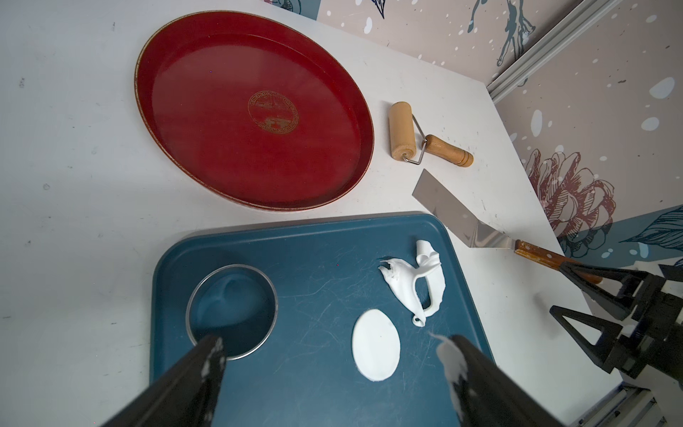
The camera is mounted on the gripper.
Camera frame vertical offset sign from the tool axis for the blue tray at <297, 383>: Down
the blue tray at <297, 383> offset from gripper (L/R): Left by 3.8 centimeters
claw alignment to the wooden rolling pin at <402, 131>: Right by 10.8 centimeters, up by 1.5 centimeters
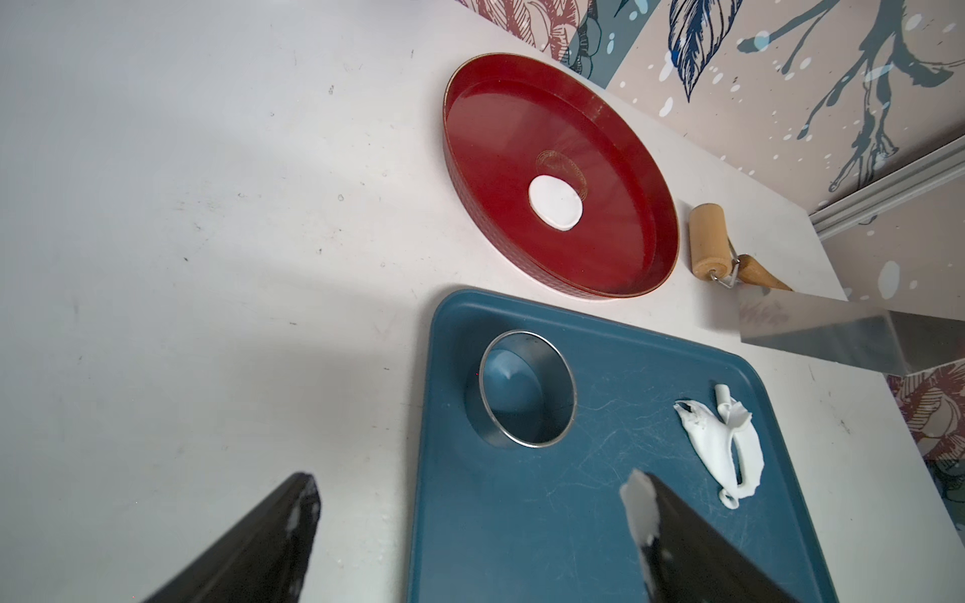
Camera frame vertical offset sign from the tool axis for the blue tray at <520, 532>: Down
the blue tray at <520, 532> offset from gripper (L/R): Right by 2.8 centimeters
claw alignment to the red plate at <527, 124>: Right by 6.1 centimeters, up by 7.5 centimeters
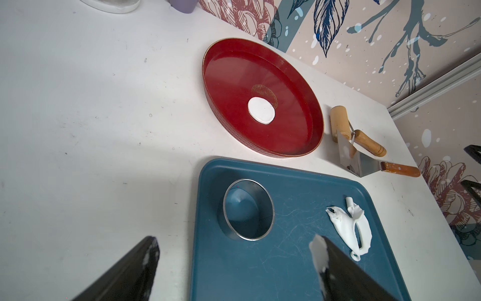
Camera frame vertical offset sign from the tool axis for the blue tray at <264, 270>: Down
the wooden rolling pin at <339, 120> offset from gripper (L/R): Right by 26.0 centimeters
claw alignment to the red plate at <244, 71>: Right by 1.7 centimeters, up by 5.6 centimeters
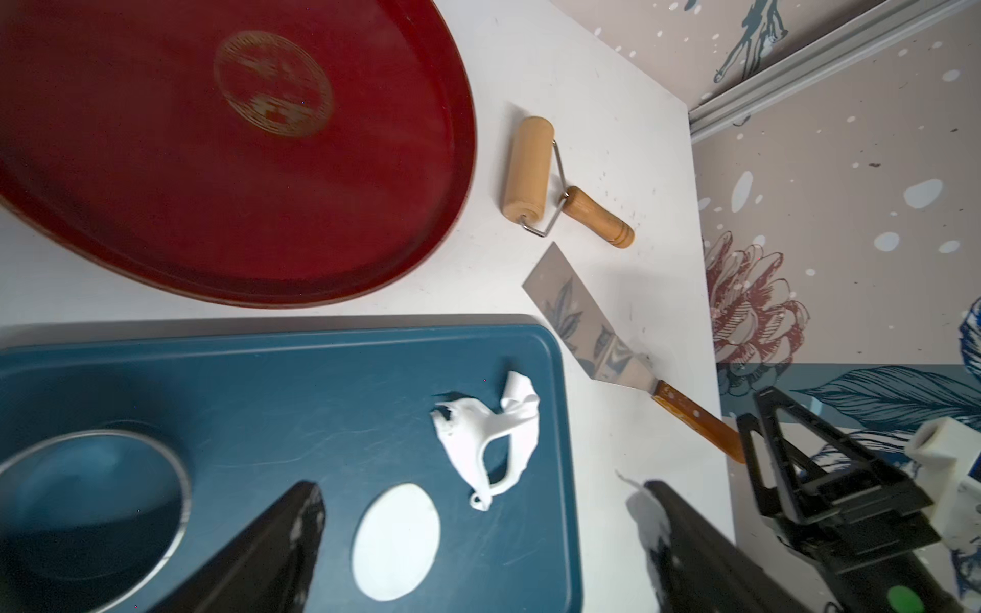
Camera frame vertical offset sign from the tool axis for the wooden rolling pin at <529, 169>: Up
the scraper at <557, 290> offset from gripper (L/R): Right by 7.9 centimeters
